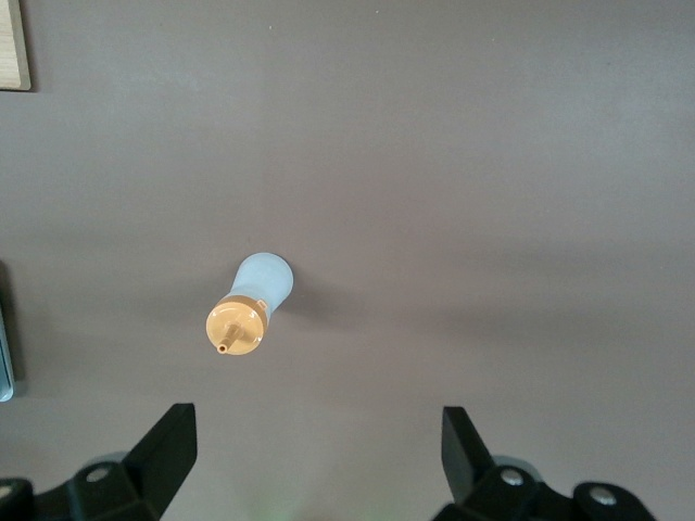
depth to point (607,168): 0.488 m
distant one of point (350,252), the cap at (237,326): point (350,252)
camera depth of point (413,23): 0.455 m
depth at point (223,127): 0.489 m
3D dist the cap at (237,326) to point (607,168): 0.450 m
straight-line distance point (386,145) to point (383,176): 0.035 m
